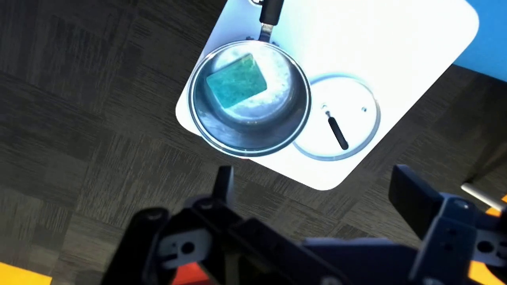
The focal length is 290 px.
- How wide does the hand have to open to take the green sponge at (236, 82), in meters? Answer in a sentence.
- The estimated width of the green sponge at (236, 82) is 0.085 meters.
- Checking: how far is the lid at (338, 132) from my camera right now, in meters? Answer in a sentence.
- Relative to the camera, the lid at (338, 132) sits at a depth of 0.469 meters.
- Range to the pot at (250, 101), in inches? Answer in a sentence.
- The range from the camera to the pot at (250, 101) is 20.3 inches.
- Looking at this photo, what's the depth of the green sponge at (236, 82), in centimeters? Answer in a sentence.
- Relative to the camera, the green sponge at (236, 82) sits at a depth of 47.9 centimeters.
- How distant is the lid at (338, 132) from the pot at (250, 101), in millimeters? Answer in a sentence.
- The lid at (338, 132) lies at a distance from the pot at (250, 101) of about 160 millimeters.
